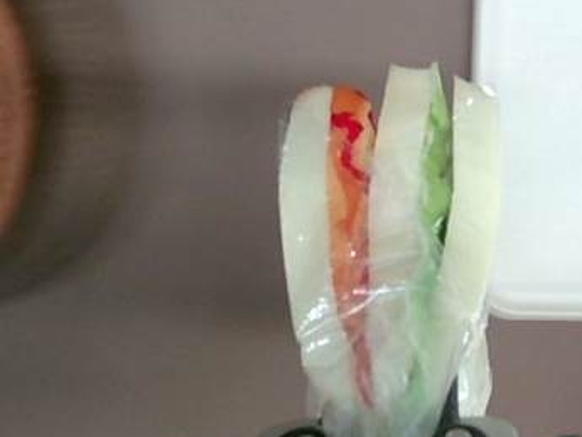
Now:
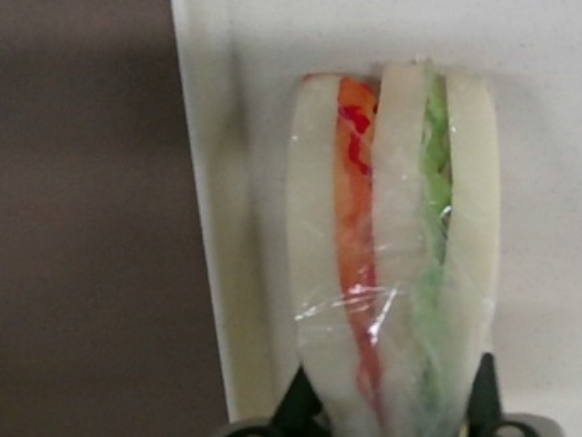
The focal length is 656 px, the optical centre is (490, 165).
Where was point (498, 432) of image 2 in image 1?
on the gripper
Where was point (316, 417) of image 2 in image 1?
on the gripper
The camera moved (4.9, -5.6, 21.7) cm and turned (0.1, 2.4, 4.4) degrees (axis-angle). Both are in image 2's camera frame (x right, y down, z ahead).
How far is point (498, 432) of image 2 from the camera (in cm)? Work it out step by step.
Match in image 1: it moves with the camera, so can't triangulate
Depth ≈ 11.9 cm
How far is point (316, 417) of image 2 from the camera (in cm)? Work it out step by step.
Match in image 1: it moves with the camera, so can't triangulate
Depth ≈ 13.3 cm
